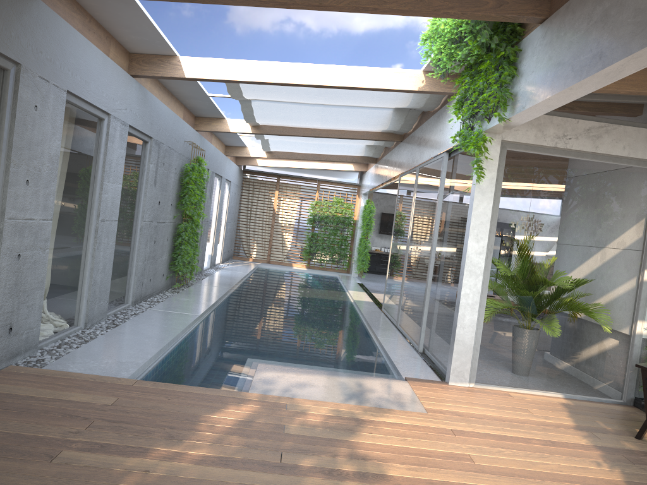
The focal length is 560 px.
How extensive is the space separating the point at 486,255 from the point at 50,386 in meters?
4.29

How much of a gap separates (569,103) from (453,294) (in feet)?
8.01

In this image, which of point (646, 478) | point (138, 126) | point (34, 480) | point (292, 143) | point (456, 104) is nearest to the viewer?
point (34, 480)

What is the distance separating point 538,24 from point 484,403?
349 centimetres

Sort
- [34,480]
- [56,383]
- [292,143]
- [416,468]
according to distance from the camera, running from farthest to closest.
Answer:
[292,143]
[56,383]
[416,468]
[34,480]

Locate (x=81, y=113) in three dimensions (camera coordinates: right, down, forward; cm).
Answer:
(-249, -132, 577)

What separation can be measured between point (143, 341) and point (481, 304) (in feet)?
12.2

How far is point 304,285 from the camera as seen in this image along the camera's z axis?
14.6m

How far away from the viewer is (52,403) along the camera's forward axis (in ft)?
13.2

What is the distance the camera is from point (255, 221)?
19764mm

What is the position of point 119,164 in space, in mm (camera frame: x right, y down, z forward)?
(-2501, -955, 6855)

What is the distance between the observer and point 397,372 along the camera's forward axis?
6.52m

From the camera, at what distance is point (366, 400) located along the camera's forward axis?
509 centimetres

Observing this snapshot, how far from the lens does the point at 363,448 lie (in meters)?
3.94

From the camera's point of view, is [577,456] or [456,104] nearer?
[577,456]

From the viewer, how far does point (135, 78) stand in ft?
24.1

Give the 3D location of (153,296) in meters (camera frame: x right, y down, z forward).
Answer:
(-2.82, 0.89, 9.28)

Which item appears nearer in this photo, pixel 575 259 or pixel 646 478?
pixel 646 478

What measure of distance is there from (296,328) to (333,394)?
346cm

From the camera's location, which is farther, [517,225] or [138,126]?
[138,126]

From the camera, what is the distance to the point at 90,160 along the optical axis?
20.1 feet

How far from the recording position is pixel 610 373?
20.0 feet

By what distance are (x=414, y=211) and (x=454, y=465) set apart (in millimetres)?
5718
